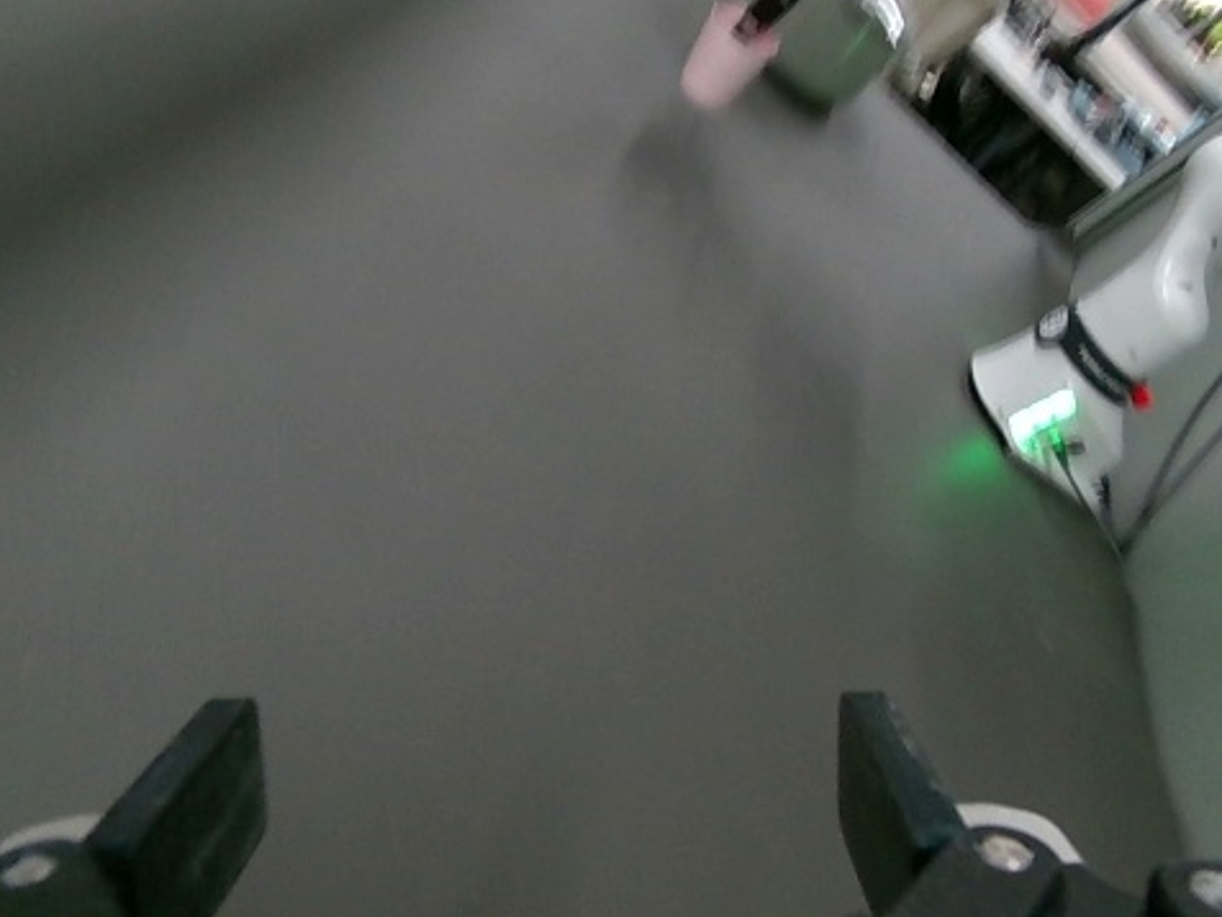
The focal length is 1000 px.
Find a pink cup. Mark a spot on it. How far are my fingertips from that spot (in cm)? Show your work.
Where the fingertips would meet: at (554, 759), depth ≈ 16.4 cm
Pink cup: at (725, 62), depth ≈ 106.1 cm
Ahead = object depth − fingertip depth = 106.1 − 16.4 = 89.7 cm
Right of the fingertips ≈ 12.6 cm
Down from the fingertips ≈ -40.4 cm
Distance = √(ahead² + right² + down²) = √(89.7² + 12.6² + (-40.4)²) = 99.2 cm
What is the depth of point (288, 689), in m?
0.464
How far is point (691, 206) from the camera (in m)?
0.986
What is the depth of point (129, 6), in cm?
65.8
